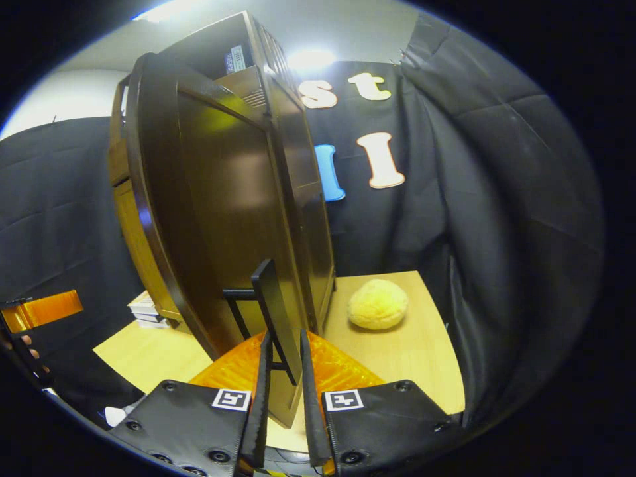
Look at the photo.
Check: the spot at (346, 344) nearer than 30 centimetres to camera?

No.

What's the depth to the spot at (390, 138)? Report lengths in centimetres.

The spot at (390, 138) sits about 86.8 centimetres away.

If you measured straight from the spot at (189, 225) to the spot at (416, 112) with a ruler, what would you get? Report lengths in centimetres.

Close to 112.5 centimetres.

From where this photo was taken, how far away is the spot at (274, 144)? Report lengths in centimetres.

Looks like 30.8 centimetres.

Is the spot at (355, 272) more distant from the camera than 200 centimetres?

No.

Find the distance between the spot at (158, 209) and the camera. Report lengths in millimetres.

Somewhere near 86 millimetres.

